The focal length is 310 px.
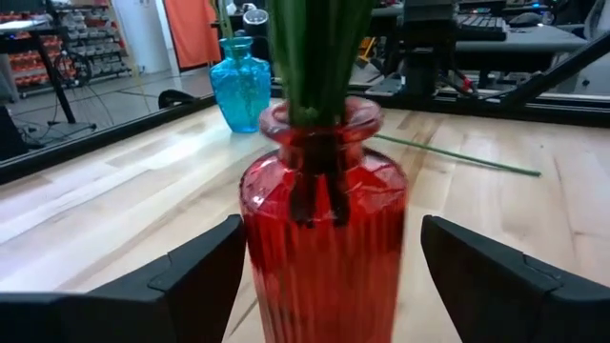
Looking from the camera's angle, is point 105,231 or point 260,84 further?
point 260,84

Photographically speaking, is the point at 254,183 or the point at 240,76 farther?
the point at 240,76

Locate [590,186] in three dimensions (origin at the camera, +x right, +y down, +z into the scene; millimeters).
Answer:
(264, 11, 285)

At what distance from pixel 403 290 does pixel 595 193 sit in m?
0.220

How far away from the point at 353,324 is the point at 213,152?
13.46 inches

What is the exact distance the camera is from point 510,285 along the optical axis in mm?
66

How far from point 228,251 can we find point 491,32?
0.877m

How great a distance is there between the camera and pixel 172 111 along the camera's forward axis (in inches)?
20.93

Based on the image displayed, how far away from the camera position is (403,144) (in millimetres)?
393

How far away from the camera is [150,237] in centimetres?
25.1

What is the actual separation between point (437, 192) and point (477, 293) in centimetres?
22.8

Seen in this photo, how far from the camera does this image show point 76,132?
2.797 meters

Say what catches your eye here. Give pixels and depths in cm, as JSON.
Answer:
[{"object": "red vase", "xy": [322, 239], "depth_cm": 8.1}]

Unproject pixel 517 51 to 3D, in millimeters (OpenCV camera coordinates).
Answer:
(472, -276, 689)

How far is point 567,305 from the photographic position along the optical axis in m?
0.054

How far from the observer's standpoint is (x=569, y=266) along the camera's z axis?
20.2 centimetres

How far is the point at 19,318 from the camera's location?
0.116 feet

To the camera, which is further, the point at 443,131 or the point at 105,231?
the point at 443,131
